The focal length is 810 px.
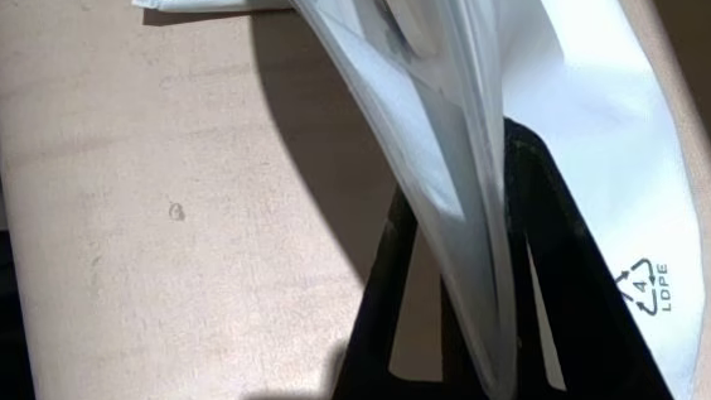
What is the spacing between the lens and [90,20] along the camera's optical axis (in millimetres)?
250

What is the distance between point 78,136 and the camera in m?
0.24

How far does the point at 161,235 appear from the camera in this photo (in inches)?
9.22

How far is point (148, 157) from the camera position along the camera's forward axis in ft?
0.79

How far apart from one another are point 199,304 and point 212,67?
0.07 meters

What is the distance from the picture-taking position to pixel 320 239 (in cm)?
23.2

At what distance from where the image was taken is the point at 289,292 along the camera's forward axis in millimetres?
229

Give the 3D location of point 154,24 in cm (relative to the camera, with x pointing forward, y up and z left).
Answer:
(24.9, 5.3, 6.0)

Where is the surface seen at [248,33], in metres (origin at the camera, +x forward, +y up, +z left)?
(0.247, 0.051, 0.032)

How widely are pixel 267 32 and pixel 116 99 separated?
0.05 m

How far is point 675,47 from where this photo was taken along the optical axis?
0.24 meters

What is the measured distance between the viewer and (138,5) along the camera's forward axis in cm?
25.0

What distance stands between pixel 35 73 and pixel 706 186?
0.20 meters

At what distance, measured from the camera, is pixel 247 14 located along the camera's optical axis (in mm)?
248

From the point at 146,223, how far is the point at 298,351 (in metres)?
0.06

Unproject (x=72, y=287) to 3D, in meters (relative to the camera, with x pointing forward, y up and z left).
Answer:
(0.234, -0.024, 0.079)

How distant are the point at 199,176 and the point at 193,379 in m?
0.06

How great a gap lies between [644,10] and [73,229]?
183 millimetres
